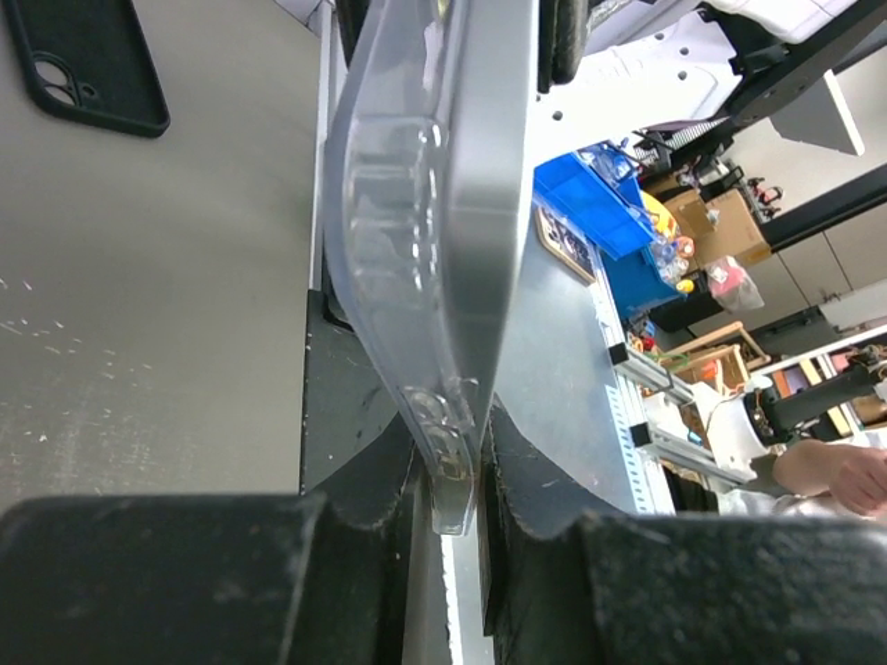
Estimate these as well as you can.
Operator: does the gripper need to shift right to line up with the black case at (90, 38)
(yes/no)
Robot: no
Operator: The black case — how far ahead of the fingertips along the approach axis, in mm? Answer in a sentence.
Robot: Moving straight along its axis, the tool tip reaches the level of the black case after 279 millimetres.
